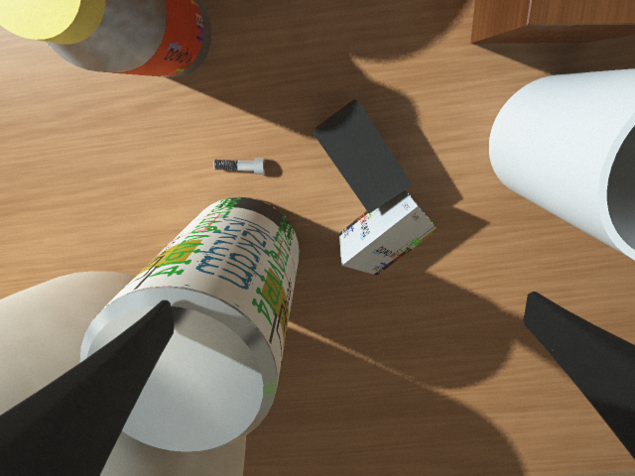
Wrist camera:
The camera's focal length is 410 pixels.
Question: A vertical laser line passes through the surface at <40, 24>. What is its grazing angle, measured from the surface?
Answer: Around 90 deg

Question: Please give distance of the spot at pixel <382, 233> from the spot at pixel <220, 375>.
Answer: Around 98 millimeters

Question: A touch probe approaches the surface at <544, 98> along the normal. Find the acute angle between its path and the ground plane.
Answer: Around 0 deg

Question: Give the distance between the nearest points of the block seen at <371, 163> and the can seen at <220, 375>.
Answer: Around 43 millimeters

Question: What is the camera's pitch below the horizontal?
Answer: Around 70 deg

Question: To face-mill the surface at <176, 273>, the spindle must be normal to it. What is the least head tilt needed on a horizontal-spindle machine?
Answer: Around 0 deg

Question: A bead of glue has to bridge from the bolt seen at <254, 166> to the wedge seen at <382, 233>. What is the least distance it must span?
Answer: Around 55 millimeters

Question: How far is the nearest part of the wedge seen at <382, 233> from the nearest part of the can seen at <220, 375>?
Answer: Around 24 millimeters

